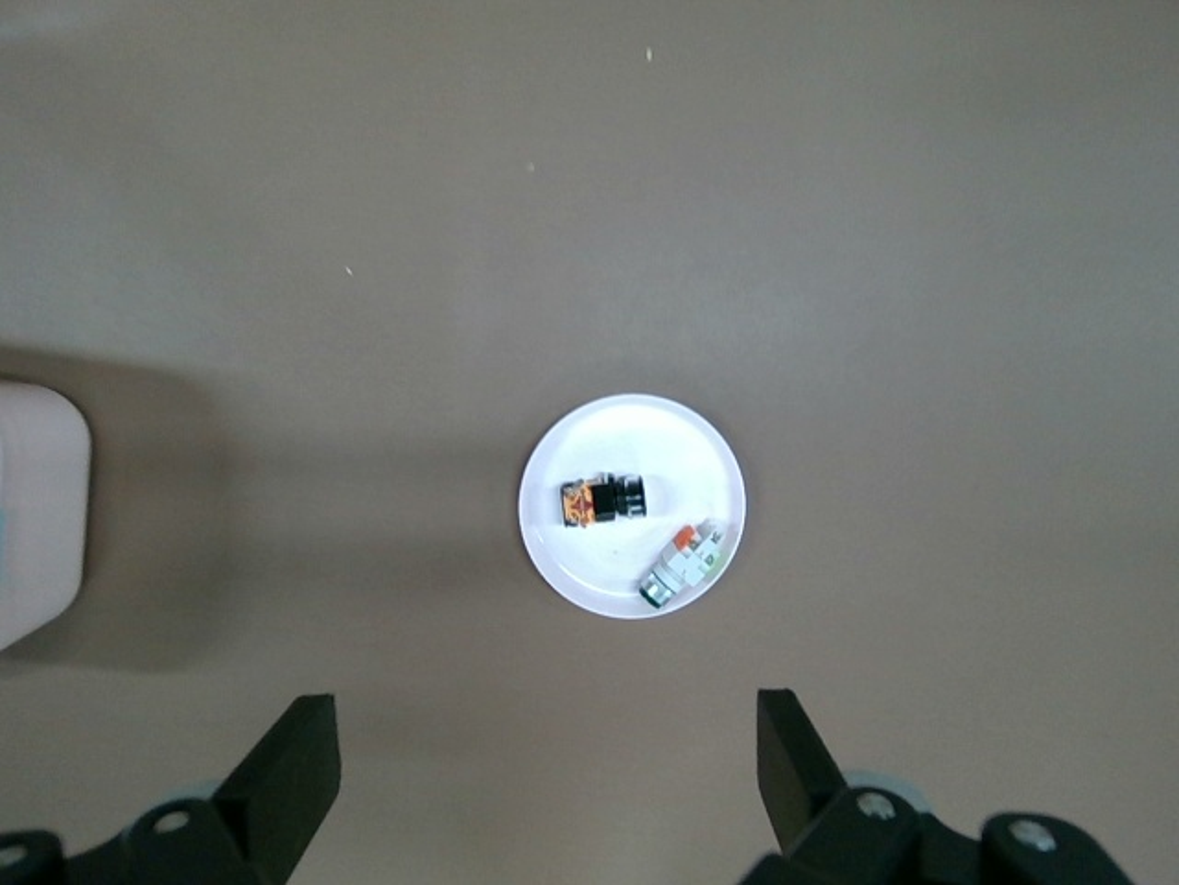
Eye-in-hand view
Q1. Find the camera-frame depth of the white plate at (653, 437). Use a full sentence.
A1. Seen from the camera, the white plate at (653, 437) lies at a depth of 0.588 metres.

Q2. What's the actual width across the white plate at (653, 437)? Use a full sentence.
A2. The white plate at (653, 437) has a width of 0.184 metres.

